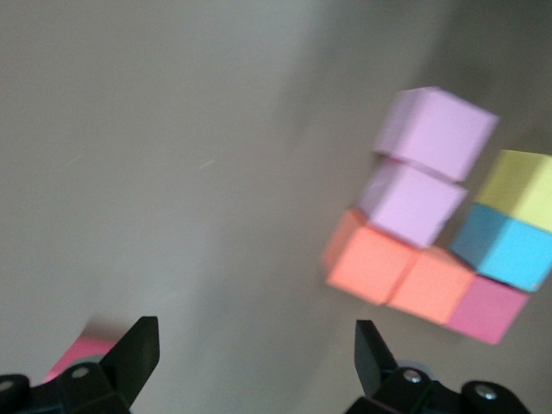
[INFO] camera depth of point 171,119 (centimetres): 33
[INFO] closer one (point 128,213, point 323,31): point 323,31
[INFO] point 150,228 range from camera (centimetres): 36
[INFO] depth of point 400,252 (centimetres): 30
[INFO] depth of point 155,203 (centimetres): 35
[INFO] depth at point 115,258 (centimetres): 37
